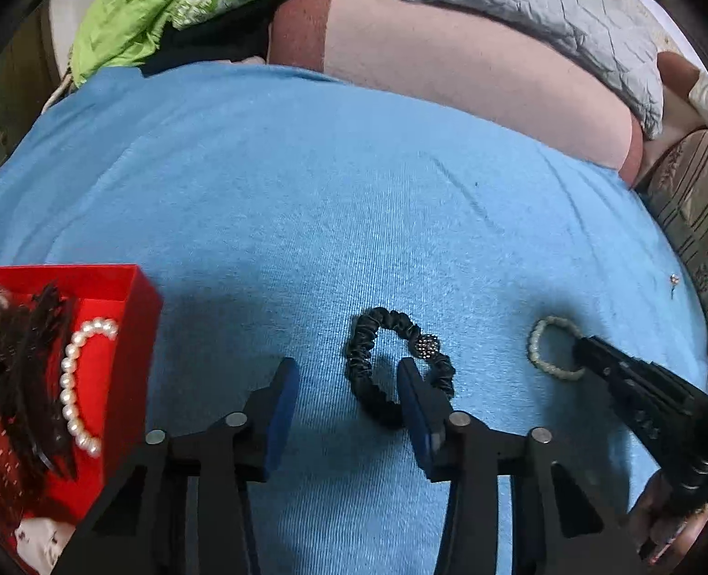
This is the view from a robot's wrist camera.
How much more remote from the camera is pixel (155, 316) than pixel (210, 479) in meters? Just the number.
0.069
distance camera the open red box at (140, 316)
(Unit: meters) Just the number.
0.105
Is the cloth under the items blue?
Yes, the items are lying on a blue cloth.
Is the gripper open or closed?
The gripper is open, with a gap between its two jaws.
Compute the norm of the vector from pixel (293, 151) to pixel (155, 316). (Unit: meters) Just the number.
0.163
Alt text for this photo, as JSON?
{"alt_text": "Black gripper jaws over a blue cloth with a black scrunchie, a pale beaded loop and a red box of accessories."}
From the camera's viewpoint, is pixel (293, 151) closer in than the black ruffled fabric scrunchie at (374, 353)? Reply YES or NO.
NO
